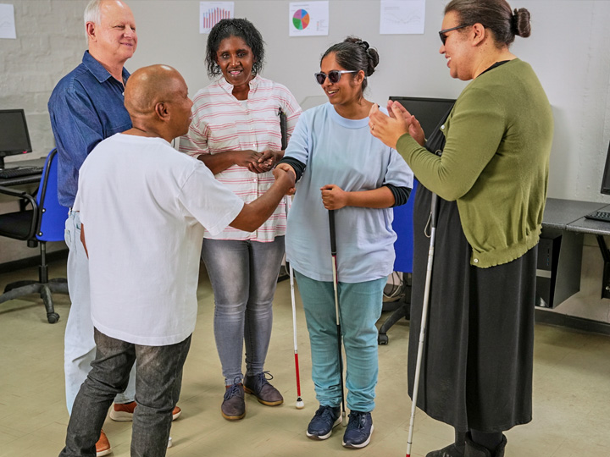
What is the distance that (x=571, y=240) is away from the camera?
3.67m

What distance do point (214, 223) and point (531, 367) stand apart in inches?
42.6

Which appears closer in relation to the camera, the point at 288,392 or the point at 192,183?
the point at 192,183

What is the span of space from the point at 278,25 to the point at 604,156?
2267mm

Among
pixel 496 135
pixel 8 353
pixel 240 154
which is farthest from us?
pixel 8 353

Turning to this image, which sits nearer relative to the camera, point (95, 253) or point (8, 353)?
point (95, 253)

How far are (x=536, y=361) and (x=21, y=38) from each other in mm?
4136

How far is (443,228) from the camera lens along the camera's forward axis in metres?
2.06

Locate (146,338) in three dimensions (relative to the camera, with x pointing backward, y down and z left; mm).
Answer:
(-2010, 321, 463)

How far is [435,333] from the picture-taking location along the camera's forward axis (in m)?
2.11

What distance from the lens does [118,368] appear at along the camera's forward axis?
2109mm

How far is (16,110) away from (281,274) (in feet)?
7.21

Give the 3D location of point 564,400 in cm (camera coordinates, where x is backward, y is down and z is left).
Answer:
(-310, 78, -117)

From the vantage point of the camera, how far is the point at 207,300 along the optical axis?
4.42 m

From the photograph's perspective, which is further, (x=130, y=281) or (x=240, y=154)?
(x=240, y=154)

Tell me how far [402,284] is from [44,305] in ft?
7.39

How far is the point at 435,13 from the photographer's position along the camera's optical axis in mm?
4070

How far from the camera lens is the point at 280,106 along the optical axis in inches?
111

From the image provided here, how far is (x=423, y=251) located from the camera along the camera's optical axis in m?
2.16

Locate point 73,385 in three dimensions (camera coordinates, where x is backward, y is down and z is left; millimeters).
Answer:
(-2613, 598, 882)

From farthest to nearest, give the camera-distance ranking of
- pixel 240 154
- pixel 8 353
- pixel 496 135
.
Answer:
pixel 8 353
pixel 240 154
pixel 496 135

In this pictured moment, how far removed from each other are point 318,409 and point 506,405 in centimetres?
92

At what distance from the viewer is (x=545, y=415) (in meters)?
2.96
